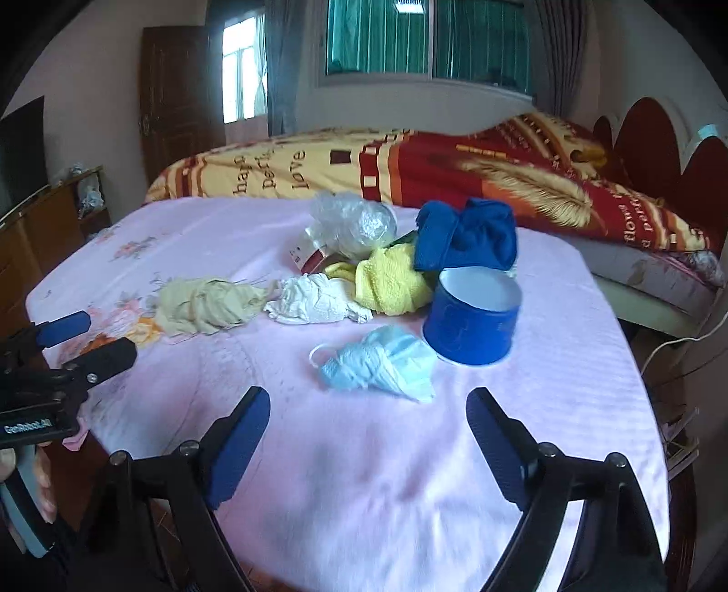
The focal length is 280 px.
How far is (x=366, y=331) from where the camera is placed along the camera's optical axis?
0.779 ft

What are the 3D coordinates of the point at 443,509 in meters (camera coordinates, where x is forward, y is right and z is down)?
(0.121, 0.042, 0.106)

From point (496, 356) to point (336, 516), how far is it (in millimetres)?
160

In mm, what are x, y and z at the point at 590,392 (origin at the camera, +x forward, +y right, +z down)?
(170, 186, 65)

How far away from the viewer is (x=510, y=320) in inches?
7.22

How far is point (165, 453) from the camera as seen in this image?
13.8 centimetres

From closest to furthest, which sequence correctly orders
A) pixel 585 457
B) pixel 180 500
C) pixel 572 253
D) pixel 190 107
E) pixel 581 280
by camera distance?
1. pixel 180 500
2. pixel 585 457
3. pixel 581 280
4. pixel 572 253
5. pixel 190 107

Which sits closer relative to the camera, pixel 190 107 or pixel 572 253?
pixel 572 253

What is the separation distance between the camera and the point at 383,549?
10.5cm

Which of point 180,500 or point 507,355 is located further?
point 507,355

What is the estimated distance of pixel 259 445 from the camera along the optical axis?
0.153m

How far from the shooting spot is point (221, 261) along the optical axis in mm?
339

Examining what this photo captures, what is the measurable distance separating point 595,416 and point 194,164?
1000 mm

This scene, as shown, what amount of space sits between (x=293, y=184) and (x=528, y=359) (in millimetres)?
565

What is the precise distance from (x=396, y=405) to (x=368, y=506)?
0.235ft

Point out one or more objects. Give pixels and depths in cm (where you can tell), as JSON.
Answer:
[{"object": "crumpled light blue face mask", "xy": [378, 364], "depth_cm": 17.4}, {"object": "white crumpled wad", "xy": [314, 301], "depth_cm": 22.5}, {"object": "blue round tub", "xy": [473, 314], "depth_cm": 18.2}, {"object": "clear plastic bag", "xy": [353, 223]}, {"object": "blue cloth", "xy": [469, 239], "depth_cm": 23.1}, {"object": "yellow cloth", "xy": [391, 283], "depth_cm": 22.3}]

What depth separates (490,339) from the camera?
0.618 ft

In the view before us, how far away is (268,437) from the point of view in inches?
6.22
